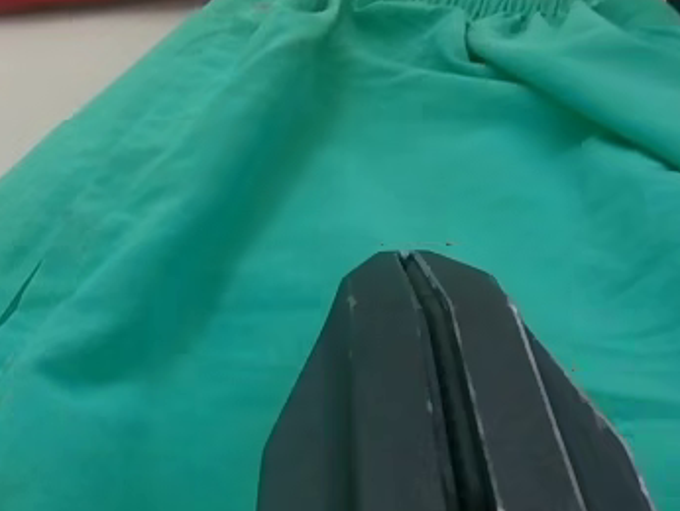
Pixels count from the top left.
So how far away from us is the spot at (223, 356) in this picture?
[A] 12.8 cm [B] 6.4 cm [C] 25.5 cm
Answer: A
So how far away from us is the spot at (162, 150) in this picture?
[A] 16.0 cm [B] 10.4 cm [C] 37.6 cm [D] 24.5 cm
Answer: A
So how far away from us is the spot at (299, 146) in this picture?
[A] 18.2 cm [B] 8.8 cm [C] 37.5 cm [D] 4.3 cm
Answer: A
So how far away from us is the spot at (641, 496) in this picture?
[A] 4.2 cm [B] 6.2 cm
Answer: B
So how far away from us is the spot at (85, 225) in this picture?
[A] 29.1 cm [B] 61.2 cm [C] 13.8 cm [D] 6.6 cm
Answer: C
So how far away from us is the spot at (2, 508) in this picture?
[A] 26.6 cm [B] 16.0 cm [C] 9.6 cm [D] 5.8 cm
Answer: C
